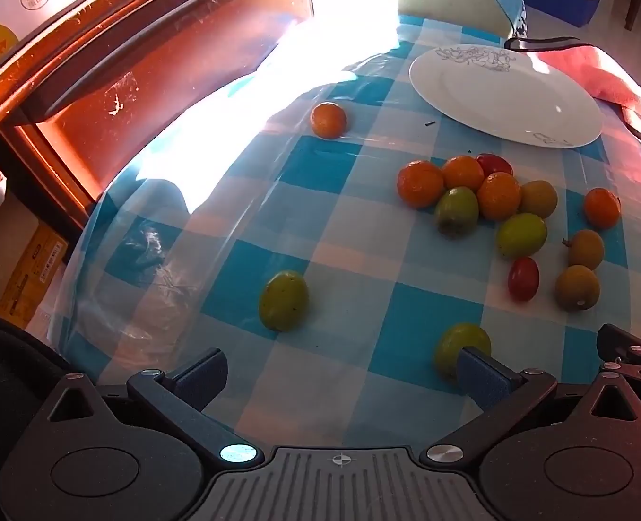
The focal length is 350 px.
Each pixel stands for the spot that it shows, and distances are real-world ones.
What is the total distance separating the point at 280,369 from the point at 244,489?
0.482 ft

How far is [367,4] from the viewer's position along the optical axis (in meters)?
0.44

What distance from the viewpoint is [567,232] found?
0.21 meters

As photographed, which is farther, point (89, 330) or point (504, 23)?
point (504, 23)

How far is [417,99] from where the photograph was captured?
11.96 inches

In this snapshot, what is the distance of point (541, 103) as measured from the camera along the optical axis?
283 mm

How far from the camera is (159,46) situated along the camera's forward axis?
25.7 cm

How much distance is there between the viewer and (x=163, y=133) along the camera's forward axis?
0.983 feet

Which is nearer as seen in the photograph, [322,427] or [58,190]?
[322,427]

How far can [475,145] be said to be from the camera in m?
0.26

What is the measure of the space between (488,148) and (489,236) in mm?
91

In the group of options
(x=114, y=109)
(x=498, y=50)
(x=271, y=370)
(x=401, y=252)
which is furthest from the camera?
(x=498, y=50)

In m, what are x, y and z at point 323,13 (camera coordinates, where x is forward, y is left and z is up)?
(0.474, 0.002, 0.404)

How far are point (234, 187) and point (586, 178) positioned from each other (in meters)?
0.30

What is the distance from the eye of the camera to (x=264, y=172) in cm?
27.9

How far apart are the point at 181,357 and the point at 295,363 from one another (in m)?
0.07

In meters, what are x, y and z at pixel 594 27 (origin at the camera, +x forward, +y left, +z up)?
(1.118, -1.421, 1.259)

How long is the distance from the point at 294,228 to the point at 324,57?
261 mm

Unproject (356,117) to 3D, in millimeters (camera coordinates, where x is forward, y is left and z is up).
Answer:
(298, -31, 128)

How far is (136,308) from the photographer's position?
0.23 metres

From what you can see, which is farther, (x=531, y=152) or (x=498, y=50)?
(x=498, y=50)

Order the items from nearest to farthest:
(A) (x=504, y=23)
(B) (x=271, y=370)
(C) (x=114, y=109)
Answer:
(B) (x=271, y=370)
(C) (x=114, y=109)
(A) (x=504, y=23)

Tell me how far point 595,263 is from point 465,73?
0.25 metres
